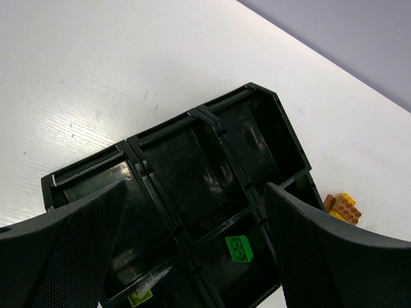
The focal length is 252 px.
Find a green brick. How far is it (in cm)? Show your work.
Pixel: (239, 247)
Edge pixels: (235, 236), (244, 262)
Size in pixels = √((244 - 235)² + (262 - 236)²) = 28 px
Actual size ≈ 4.7 cm
Depth = focal length · actual size / size in pixels = 252 · 4.7 / 28 = 42.3 cm
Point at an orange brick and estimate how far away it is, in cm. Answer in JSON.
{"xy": [344, 208], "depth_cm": 50.3}
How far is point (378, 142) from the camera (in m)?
0.60
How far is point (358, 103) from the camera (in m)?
0.59
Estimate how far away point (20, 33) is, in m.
0.36
